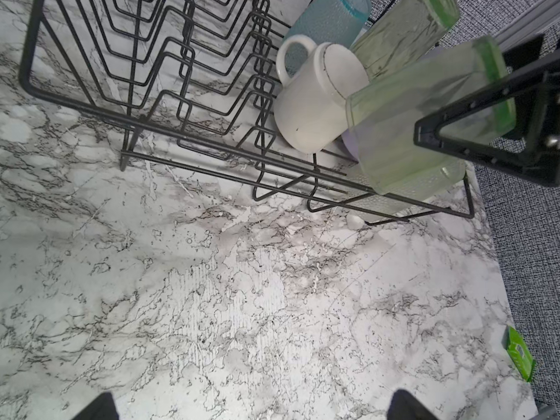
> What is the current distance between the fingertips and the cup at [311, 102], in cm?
about 28.7 cm
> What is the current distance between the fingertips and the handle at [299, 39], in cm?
about 33.3 cm
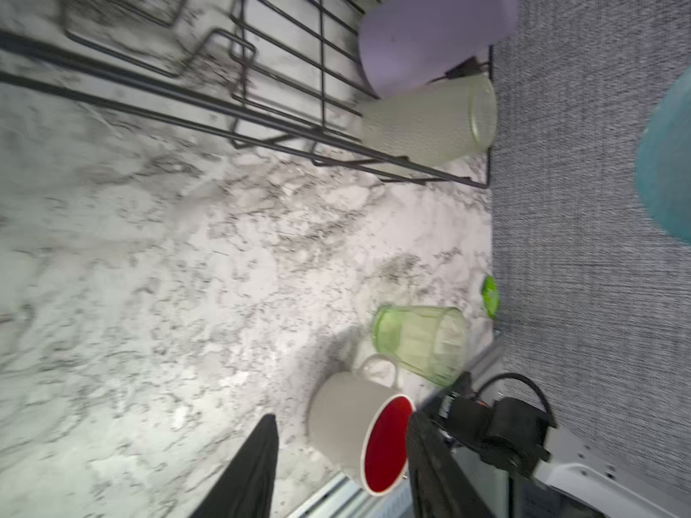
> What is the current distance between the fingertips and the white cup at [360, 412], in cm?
about 18.1 cm
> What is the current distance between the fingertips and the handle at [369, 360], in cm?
about 24.0 cm
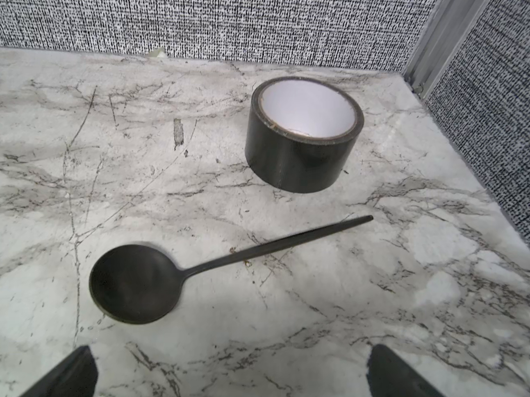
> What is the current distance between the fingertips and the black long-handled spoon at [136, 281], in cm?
about 9.2 cm
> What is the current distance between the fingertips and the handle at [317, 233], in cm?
about 13.3 cm
